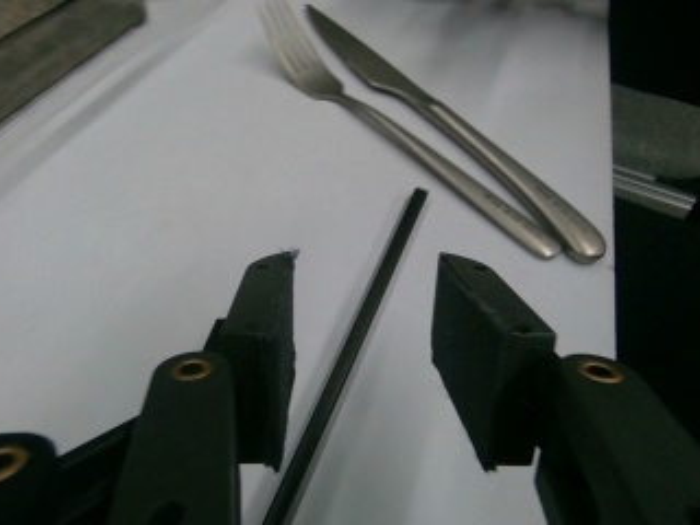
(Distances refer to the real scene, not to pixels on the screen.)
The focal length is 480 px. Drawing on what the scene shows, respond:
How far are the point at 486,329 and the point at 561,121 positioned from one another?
0.217 metres

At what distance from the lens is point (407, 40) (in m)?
0.292

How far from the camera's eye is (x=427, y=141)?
0.768 feet

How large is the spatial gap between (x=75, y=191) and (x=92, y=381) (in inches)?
3.39

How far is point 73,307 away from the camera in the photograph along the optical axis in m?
0.157

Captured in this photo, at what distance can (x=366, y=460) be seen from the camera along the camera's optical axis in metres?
0.140

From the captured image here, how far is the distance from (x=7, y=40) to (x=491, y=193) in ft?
0.706

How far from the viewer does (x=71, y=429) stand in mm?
134

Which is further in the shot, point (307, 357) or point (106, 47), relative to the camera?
point (106, 47)

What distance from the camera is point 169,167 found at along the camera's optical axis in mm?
202

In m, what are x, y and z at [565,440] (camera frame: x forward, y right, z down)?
(0.069, 0.030, 0.025)

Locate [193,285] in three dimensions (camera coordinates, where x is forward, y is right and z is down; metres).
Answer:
(0.169, -0.057, 0.008)

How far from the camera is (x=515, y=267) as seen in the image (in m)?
0.192

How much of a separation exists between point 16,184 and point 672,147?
47.50 inches

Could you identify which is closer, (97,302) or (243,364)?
(243,364)

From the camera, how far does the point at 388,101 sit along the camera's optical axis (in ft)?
0.819

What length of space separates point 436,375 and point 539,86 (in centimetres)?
19.7

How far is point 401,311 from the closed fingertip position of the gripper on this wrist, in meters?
0.062

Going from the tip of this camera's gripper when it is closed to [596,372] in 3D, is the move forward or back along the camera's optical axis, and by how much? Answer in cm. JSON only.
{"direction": "back", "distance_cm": 4.2}

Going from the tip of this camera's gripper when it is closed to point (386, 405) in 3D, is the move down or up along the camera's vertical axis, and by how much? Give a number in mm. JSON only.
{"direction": "down", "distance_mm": 38}

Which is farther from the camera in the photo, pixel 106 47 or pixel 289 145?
pixel 106 47

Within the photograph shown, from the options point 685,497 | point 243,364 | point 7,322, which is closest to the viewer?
point 685,497

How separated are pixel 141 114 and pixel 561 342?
207 millimetres

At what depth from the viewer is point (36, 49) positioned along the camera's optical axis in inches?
8.03

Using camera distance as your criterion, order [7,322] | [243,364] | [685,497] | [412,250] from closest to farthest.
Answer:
[685,497] < [243,364] < [7,322] < [412,250]

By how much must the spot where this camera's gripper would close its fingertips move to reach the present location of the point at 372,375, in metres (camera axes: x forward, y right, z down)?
(0.043, 0.004, 0.029)

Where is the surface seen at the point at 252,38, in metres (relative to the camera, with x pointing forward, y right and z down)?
(0.273, -0.057, -0.131)
